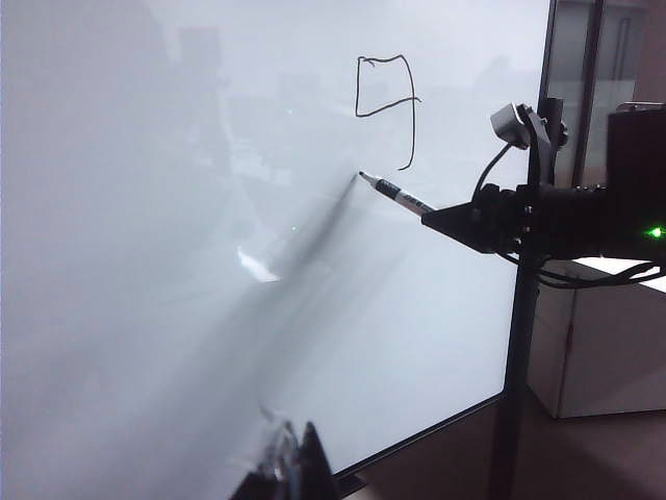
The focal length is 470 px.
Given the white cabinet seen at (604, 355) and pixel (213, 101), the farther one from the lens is the white cabinet seen at (604, 355).
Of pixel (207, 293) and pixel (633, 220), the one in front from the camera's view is pixel (633, 220).
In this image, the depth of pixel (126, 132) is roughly 36.9 cm.
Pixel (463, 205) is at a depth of 40.6 cm.
